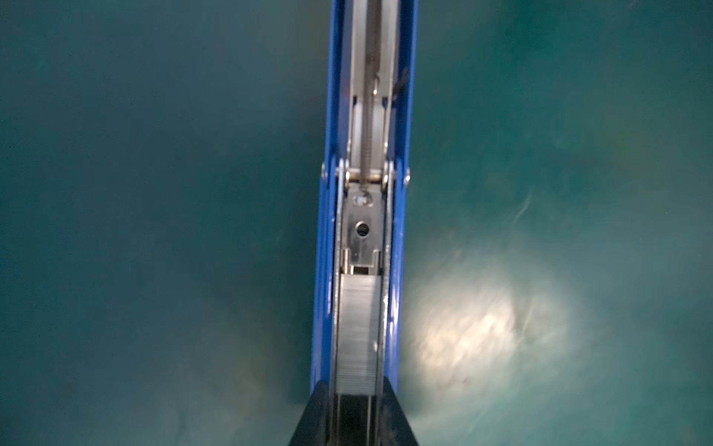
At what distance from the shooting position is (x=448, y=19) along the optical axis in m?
0.093

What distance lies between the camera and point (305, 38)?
94mm

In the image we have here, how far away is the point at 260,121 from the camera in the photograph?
97mm

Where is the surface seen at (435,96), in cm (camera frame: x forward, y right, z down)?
(9.5, 3.2, -5.3)

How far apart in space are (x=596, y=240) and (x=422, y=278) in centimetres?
7.0

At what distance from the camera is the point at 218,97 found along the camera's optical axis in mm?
97

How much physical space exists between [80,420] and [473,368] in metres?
0.174

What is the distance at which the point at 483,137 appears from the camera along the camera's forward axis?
9.6 centimetres

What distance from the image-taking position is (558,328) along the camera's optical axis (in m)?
0.101

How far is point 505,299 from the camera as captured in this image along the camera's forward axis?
101 mm

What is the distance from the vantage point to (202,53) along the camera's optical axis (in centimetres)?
9.6

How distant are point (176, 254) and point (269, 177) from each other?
0.159 ft

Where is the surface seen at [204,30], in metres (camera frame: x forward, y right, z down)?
(0.095, -0.056, -0.076)

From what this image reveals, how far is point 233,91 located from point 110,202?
0.066 meters

